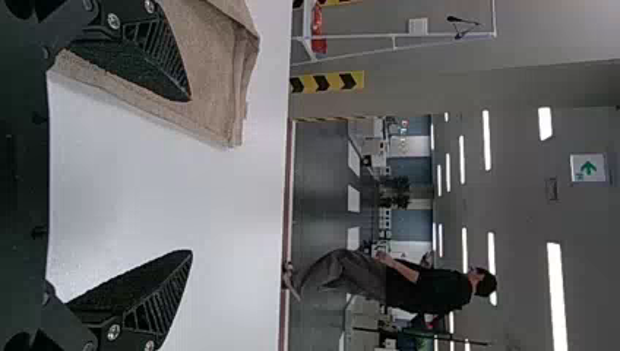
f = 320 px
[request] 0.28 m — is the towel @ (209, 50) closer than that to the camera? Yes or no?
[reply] No.
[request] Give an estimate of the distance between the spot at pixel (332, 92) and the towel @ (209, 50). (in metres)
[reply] Looks like 2.07 m.
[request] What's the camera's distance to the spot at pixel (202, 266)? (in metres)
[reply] The camera is 0.37 m from the spot at pixel (202, 266).
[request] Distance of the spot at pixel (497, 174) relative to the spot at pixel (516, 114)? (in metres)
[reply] I'd say 1.27 m.
